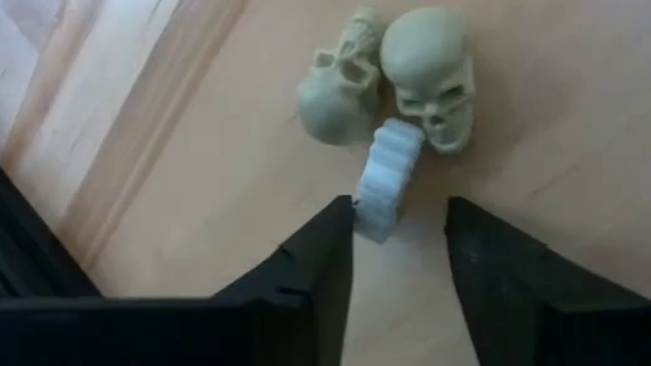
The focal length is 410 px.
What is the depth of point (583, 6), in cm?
9.0
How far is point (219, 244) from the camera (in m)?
0.146
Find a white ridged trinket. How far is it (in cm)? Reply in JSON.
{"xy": [386, 180], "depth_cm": 10.0}
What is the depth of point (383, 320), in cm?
12.6
